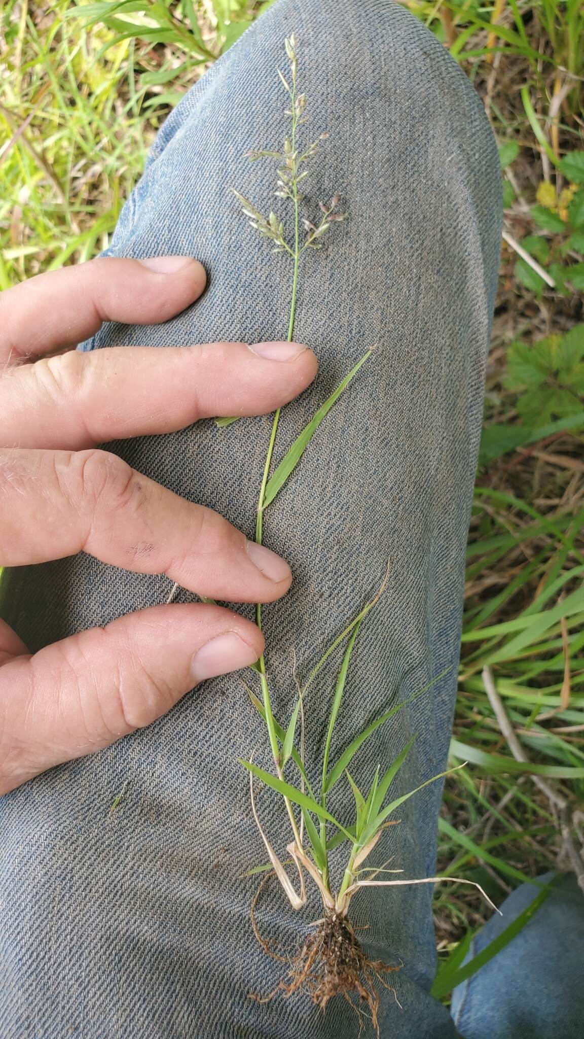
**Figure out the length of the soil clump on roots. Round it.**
0.04 m

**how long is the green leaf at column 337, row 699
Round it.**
0.04 m

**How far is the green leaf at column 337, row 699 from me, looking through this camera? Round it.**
0.22 m

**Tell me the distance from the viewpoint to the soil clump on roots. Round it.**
0.22 m

